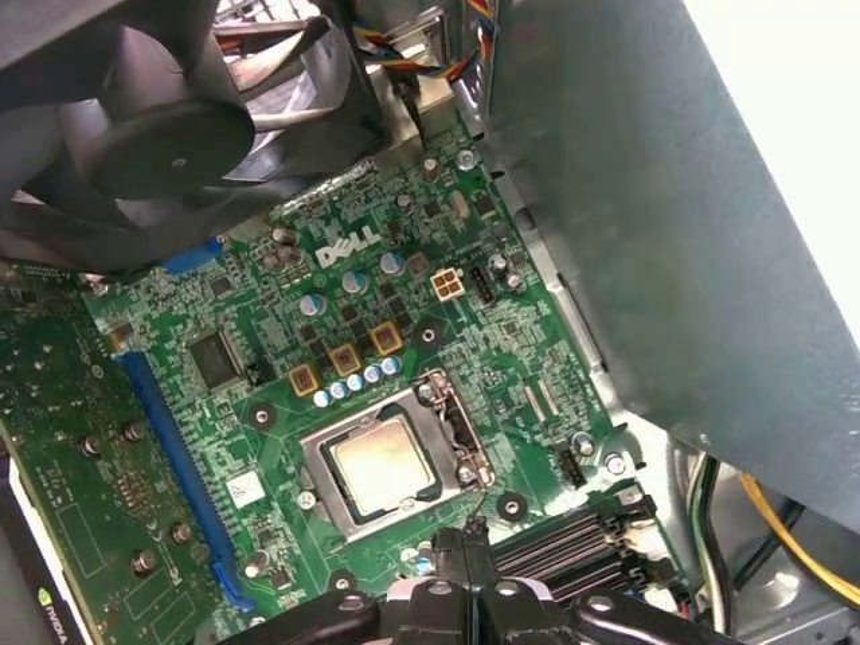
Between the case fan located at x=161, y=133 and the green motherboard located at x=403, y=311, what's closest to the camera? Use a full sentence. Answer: Of the case fan located at x=161, y=133 and the green motherboard located at x=403, y=311, the shallower in depth is the case fan.
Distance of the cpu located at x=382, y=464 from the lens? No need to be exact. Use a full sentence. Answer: In this image, the depth of the cpu located at x=382, y=464 is roughly 21 centimeters.
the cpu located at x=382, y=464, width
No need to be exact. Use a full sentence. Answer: For the cpu located at x=382, y=464, the width is 3 centimeters.
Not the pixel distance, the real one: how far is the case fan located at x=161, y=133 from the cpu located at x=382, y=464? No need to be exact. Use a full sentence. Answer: The case fan located at x=161, y=133 and the cpu located at x=382, y=464 are 14 centimeters apart.
